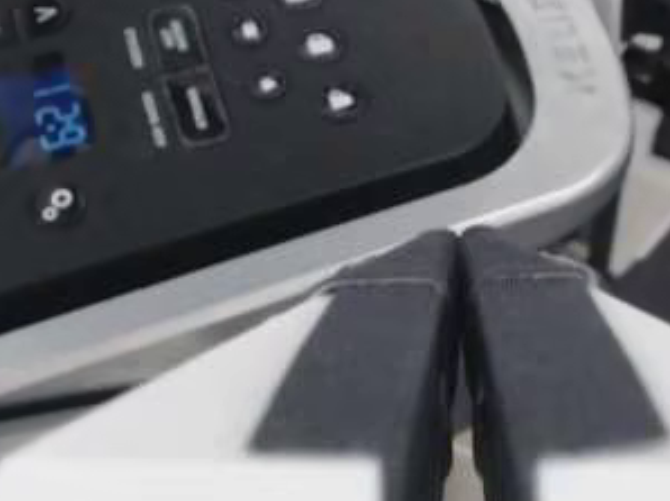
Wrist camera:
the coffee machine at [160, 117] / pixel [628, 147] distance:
9.8cm
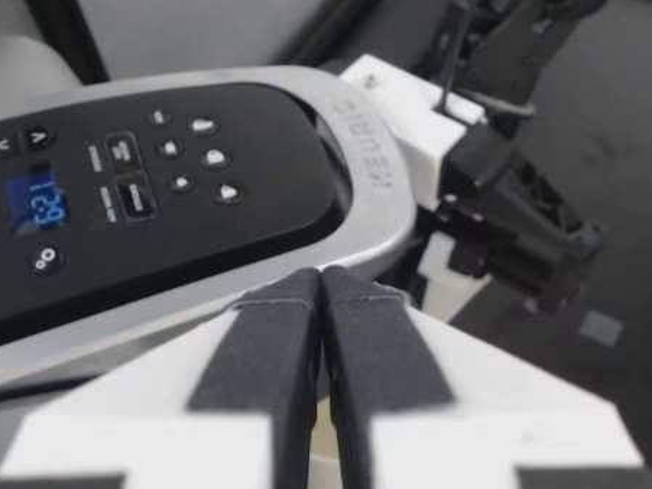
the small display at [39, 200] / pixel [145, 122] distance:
4.6cm
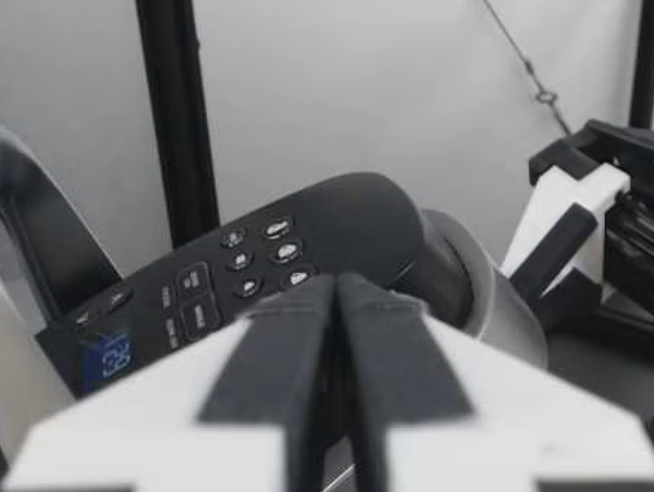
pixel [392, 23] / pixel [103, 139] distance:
20.7cm
